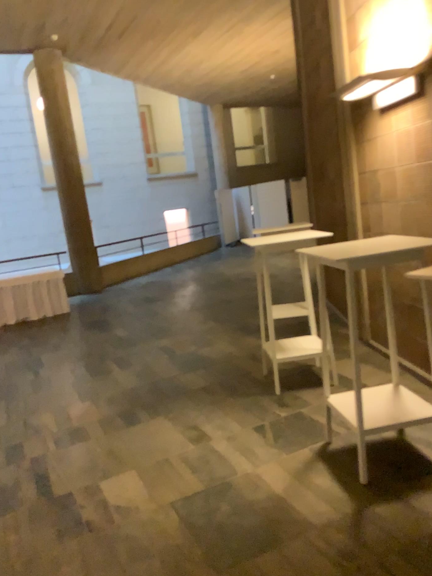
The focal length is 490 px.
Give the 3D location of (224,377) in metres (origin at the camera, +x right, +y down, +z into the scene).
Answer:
(0.07, 0.76, 4.21)

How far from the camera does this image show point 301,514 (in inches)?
91.5

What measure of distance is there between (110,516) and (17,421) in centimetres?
169

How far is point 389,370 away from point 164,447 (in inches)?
57.5

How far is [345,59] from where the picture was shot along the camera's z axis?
4.32 meters

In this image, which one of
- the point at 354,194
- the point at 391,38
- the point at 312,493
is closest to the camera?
the point at 312,493

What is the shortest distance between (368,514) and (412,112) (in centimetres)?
251

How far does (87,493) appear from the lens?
8.94 ft

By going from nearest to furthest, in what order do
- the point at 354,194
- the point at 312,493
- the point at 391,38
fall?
the point at 312,493, the point at 391,38, the point at 354,194

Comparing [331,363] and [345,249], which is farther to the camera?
[331,363]

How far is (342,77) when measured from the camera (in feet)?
14.5

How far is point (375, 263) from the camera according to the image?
239cm

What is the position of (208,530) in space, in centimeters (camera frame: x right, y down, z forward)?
(-4, 112, 229)

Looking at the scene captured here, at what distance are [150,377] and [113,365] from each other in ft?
1.98

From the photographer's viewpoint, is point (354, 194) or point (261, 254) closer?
point (261, 254)

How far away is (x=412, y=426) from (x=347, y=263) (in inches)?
46.6

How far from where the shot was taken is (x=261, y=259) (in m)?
3.69

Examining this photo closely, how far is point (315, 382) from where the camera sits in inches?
155

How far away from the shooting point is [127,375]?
4561 millimetres

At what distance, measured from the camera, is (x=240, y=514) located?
7.81 feet

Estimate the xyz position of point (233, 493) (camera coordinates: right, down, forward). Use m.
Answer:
(0.09, 1.06, 2.56)

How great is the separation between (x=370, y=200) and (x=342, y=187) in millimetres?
853
